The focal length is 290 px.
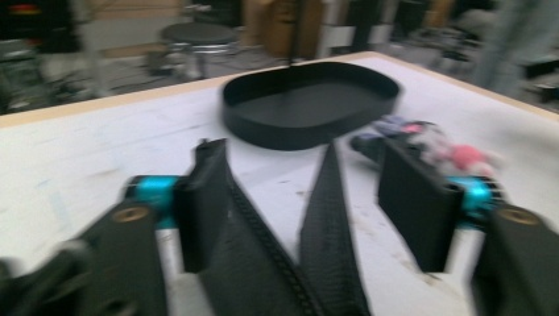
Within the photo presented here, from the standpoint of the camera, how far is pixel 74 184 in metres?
0.241

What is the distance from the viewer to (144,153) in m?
0.286

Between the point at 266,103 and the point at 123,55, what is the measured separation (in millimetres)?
2265

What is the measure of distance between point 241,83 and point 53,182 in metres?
0.242

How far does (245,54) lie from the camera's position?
8.677 ft

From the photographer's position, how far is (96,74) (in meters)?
1.553

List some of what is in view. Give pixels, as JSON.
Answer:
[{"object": "pouch", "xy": [248, 253]}]

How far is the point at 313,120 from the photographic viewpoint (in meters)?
0.380

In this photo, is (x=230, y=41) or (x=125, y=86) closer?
(x=230, y=41)

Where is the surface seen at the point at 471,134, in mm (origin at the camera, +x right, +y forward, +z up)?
(272, 403, 33)

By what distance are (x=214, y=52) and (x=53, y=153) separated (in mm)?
914

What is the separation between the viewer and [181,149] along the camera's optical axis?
0.980 ft

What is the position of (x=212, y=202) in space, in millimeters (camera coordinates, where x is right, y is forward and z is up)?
(-21, 89, -14)

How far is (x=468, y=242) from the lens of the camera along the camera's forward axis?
23.7 cm

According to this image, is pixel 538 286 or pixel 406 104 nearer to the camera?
pixel 538 286

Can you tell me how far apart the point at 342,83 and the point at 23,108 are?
1409 mm

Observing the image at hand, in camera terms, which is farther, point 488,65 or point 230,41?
point 488,65

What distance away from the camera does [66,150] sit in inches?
10.90
